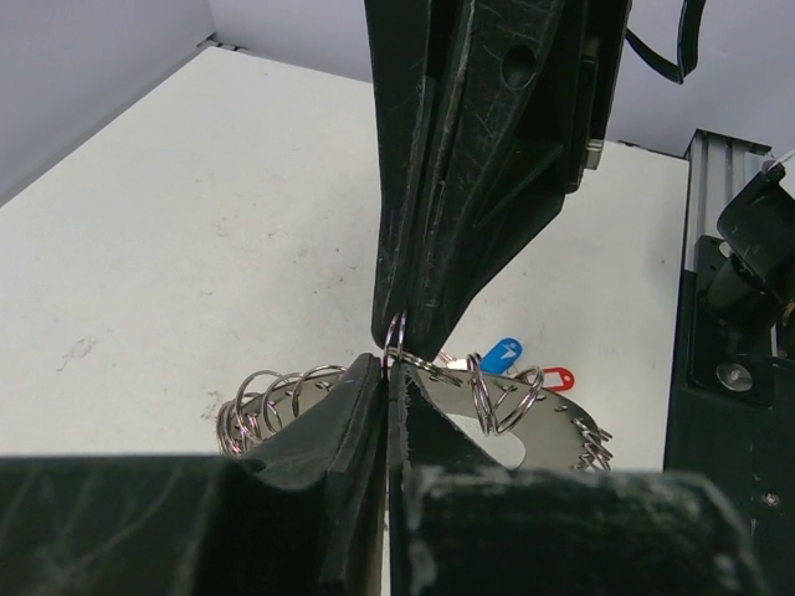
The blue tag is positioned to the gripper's right.
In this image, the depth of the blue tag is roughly 477 mm.
